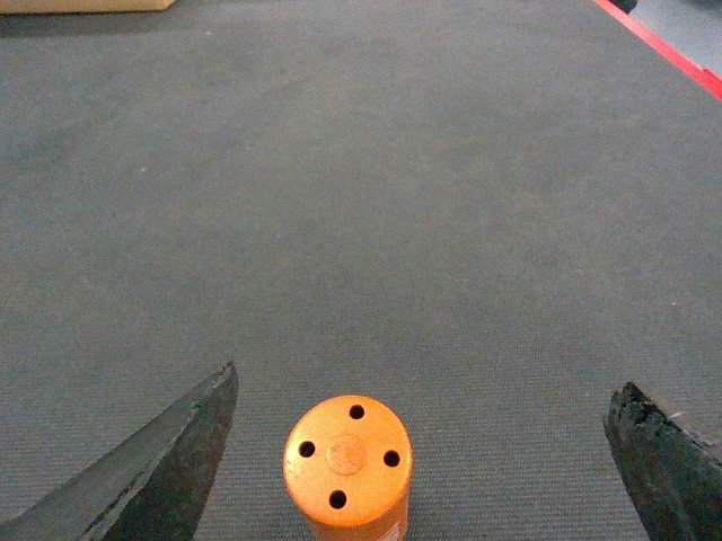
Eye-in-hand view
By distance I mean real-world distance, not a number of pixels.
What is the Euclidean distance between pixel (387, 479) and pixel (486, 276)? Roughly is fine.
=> 21 cm
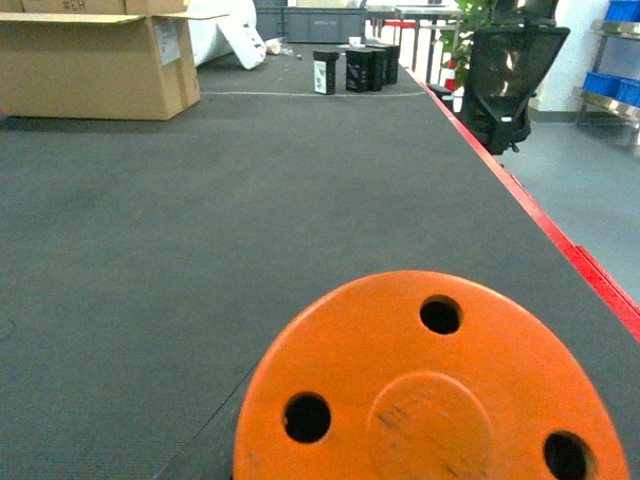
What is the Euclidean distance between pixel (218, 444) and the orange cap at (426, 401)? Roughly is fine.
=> 4 cm
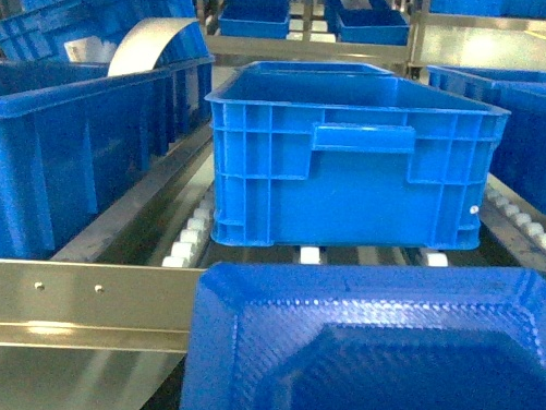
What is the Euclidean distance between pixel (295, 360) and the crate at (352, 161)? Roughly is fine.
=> 40 cm
